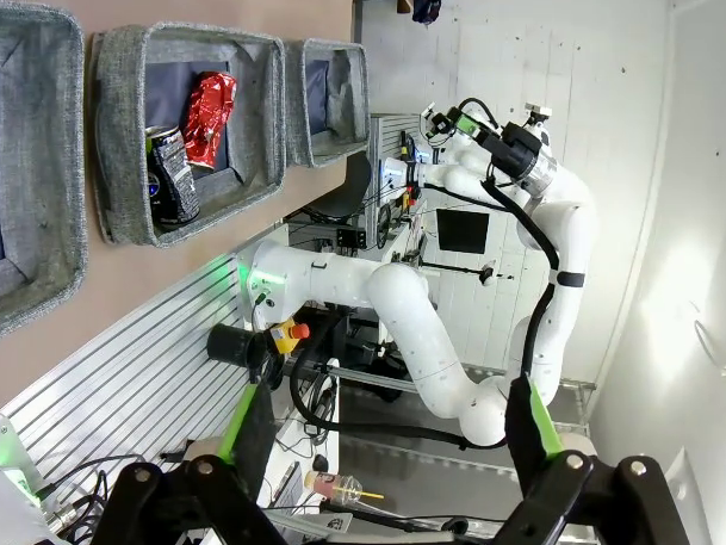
Input: Can you tell if the point at (414, 178) is closer to the camera than the point at (628, 321)?
Output: yep
Input: am i right that the point at (155, 453) is further from camera than the point at (230, 350)
Output: nope
Input: Can you tell how far the point at (645, 148) is from the camera? Reply in plain English.
Output: Around 2.77 m.
Input: Which is farther away in this picture, the point at (470, 184) or the point at (626, 309)? Reply in plain English.
Output: The point at (626, 309) is farther.
